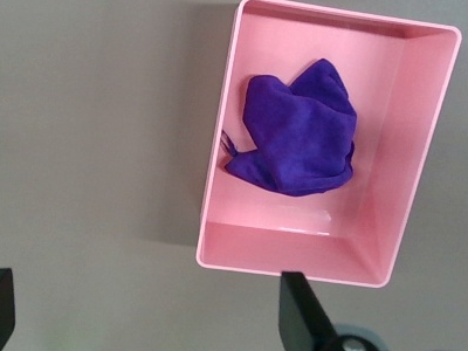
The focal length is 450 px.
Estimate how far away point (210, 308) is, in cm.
67.9
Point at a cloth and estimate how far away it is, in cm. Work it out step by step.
Pixel: (296, 131)
Edge pixels: (287, 194), (296, 79)
Size in pixels = √((296 − 287)² + (194 − 79)²) = 115 px
Actual size ≈ 15.0 cm
Depth = focal length × actual size / size in pixels = 450 × 15.0 / 115 = 58.7 cm
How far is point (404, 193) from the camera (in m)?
0.546
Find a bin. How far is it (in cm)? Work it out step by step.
Pixel: (338, 14)
Edge pixels: (217, 128), (423, 162)
Size in pixels = √((423 − 217)² + (162 − 128)²) = 209 px
Actual size ≈ 25.2 cm
Depth = focal length × actual size / size in pixels = 450 × 25.2 / 209 = 54.3 cm
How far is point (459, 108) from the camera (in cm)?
60.0
